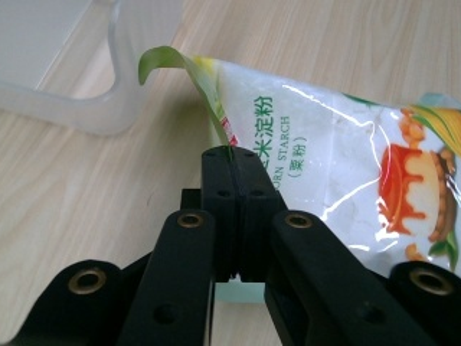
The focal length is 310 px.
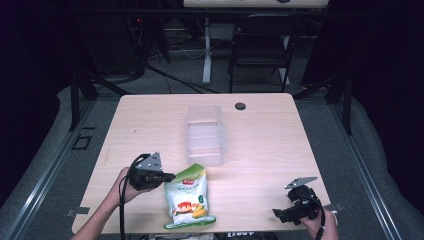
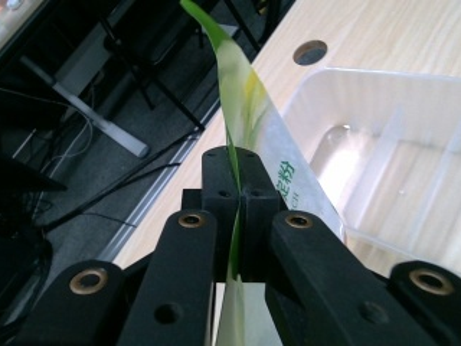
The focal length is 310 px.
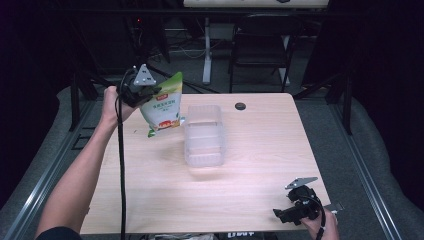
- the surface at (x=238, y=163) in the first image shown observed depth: 10.4 centimeters.
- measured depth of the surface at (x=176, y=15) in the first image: 23.4 centimeters.
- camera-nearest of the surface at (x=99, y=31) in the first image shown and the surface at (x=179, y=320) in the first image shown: The surface at (x=179, y=320) in the first image shown.
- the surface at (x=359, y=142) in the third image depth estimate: 37.9 centimeters.
